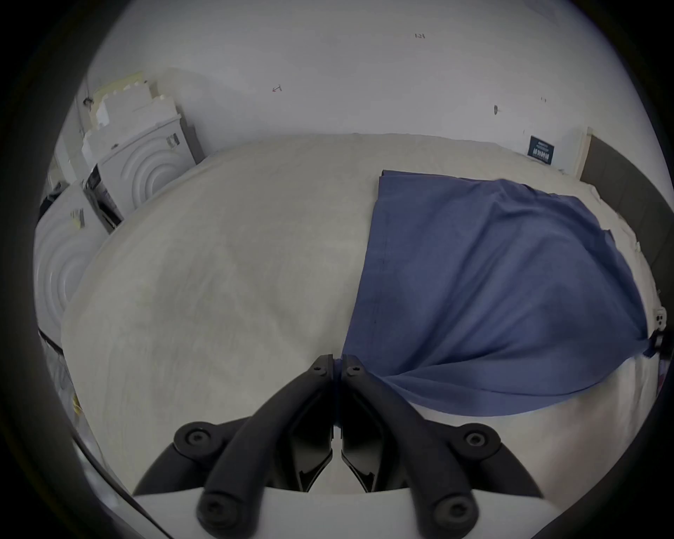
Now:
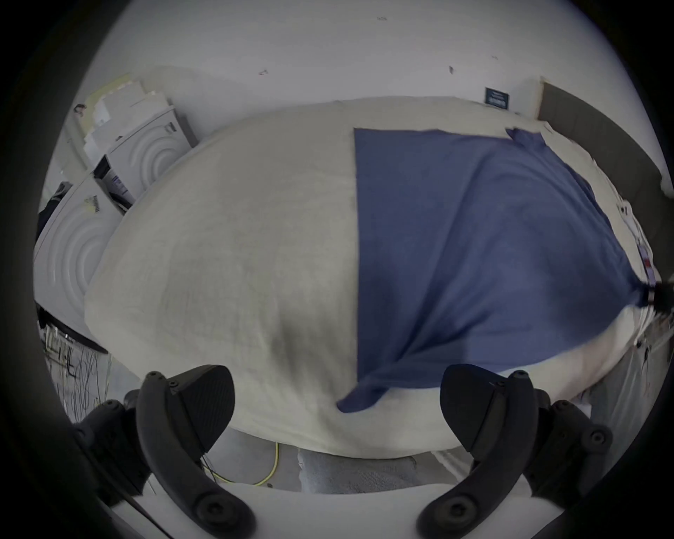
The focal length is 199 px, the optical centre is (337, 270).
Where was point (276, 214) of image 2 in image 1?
[196, 392]
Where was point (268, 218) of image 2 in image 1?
[187, 394]
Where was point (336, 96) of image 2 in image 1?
[359, 128]
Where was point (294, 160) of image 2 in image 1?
[253, 259]
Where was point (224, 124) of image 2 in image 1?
[233, 142]
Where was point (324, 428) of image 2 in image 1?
out of view
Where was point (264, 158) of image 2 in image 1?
[224, 234]
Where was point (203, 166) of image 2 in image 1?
[176, 209]
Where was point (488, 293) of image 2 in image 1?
moved
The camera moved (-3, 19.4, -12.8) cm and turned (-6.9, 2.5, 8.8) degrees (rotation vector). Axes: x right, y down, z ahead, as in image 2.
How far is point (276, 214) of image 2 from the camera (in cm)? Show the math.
In image 1: (196, 392)
Lens distortion: too large to triangulate
Depth ≈ 26.6 cm
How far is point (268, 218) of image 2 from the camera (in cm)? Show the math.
In image 1: (187, 394)
Lens distortion: too large to triangulate
Depth ≈ 26.4 cm
